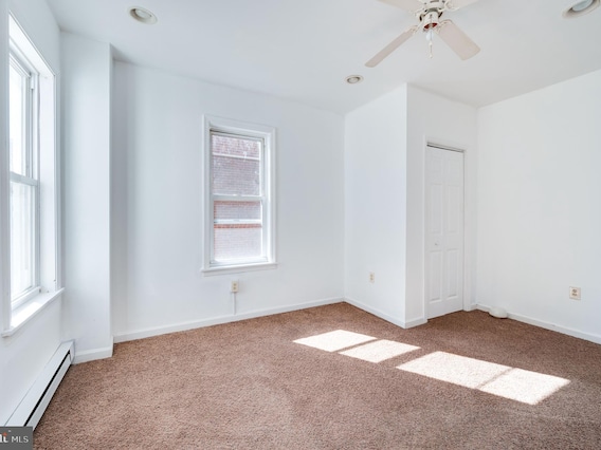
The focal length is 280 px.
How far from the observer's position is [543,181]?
10.1 feet

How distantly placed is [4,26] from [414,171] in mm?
3224

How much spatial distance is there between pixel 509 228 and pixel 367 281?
5.84 ft

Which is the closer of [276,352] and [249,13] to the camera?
[249,13]

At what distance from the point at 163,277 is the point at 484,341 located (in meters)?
3.18

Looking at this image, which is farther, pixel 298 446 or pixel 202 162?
pixel 202 162

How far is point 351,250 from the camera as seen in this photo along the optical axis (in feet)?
12.6

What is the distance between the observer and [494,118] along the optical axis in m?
3.47

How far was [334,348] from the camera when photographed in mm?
2561

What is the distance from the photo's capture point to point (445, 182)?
3.41 m

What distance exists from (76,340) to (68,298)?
353mm

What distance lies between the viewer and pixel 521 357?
7.82 feet

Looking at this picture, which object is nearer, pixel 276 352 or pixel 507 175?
pixel 276 352

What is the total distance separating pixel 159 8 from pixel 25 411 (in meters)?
2.57

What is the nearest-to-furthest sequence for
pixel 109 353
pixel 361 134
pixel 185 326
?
pixel 109 353
pixel 185 326
pixel 361 134

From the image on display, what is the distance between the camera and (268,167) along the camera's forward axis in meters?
3.36

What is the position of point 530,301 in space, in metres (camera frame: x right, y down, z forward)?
(2.59, 0.86, 3.18)

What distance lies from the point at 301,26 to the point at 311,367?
2.61 m

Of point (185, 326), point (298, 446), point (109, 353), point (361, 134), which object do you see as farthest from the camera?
point (361, 134)

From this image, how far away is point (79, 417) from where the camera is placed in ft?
5.37

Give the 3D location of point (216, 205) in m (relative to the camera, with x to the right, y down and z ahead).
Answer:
(-0.95, -0.22, 3.14)

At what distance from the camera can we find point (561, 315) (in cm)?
294

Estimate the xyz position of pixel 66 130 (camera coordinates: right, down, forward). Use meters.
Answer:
(-1.86, -0.75, 2.21)
